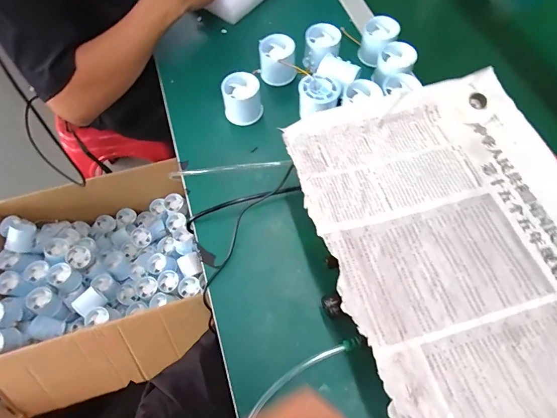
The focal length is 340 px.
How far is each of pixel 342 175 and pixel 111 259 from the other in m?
0.76

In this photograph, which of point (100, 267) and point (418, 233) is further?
point (100, 267)

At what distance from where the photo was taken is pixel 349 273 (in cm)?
31.3

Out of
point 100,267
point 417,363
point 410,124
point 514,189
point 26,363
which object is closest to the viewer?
point 417,363

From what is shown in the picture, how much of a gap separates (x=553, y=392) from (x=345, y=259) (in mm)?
188

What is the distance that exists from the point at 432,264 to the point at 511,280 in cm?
7.0

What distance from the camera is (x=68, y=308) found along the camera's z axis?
81.6cm

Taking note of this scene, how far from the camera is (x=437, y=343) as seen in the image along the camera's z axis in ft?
0.96

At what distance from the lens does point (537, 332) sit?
297 millimetres

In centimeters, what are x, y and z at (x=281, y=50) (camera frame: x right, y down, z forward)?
(0.5, -24.2, 52.8)

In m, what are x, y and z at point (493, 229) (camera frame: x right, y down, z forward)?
(0.213, 0.021, 0.341)

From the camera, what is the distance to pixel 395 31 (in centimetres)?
53.9

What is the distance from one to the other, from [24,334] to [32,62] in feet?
1.95

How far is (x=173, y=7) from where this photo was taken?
0.53 meters

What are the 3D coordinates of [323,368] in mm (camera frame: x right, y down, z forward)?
(49, 170, 368)

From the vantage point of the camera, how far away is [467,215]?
0.35 metres

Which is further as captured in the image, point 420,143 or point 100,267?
point 100,267

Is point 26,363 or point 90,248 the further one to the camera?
point 90,248

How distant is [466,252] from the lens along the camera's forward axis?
0.33 meters

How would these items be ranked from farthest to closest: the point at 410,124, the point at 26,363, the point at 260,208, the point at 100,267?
1. the point at 100,267
2. the point at 26,363
3. the point at 260,208
4. the point at 410,124

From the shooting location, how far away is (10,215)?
0.84 metres

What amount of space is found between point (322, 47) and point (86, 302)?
0.69 metres

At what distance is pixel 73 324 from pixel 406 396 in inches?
29.82
